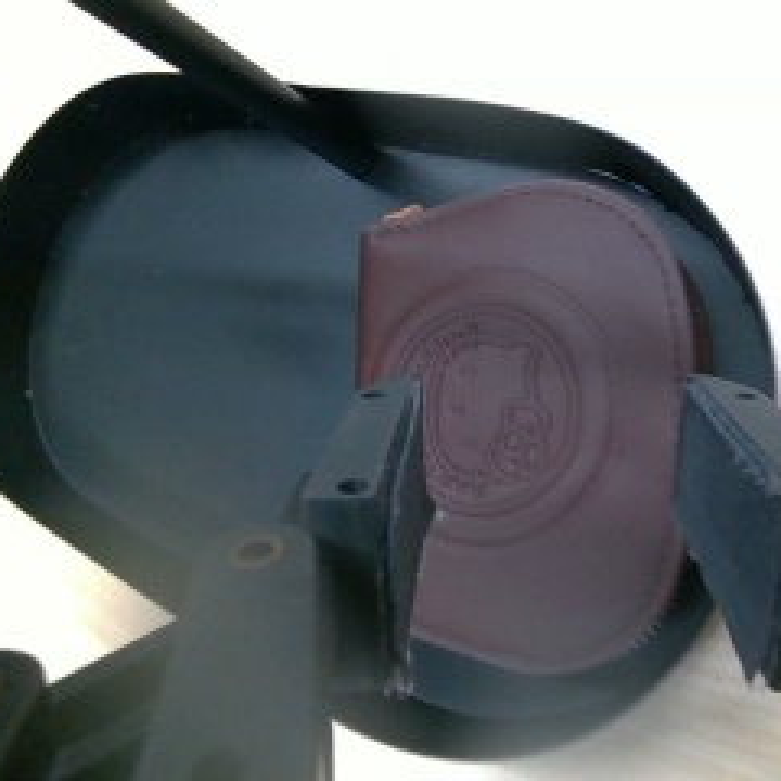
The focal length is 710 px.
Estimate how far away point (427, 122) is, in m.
0.196
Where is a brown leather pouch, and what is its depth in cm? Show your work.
Position in the image: (522, 307)
Endpoints: (527, 187), (527, 671)
Apparent size = 671 - 187 = 484 px
True size ≈ 10.7 cm
Distance from the camera = focal length · true size / apparent size = 710 · 10.7 / 484 = 15.7 cm
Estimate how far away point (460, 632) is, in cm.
16.1
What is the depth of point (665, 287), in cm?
14.6
